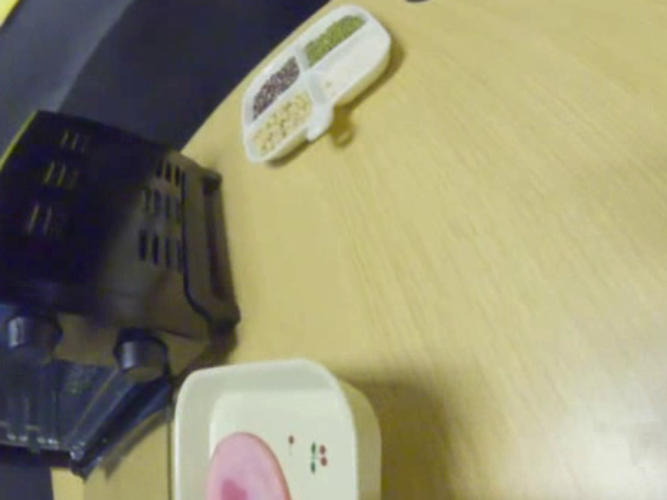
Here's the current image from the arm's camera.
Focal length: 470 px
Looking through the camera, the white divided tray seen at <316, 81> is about 33.9 cm away.
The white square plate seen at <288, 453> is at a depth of 17.4 cm.
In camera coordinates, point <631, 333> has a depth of 13.8 cm.
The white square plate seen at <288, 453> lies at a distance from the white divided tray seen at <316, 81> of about 29.7 cm.
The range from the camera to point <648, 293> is 13.9 cm.
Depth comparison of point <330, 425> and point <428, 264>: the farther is point <428, 264>.
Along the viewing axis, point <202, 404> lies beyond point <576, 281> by 5.9 cm.
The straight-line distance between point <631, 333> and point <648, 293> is 1.8 cm.
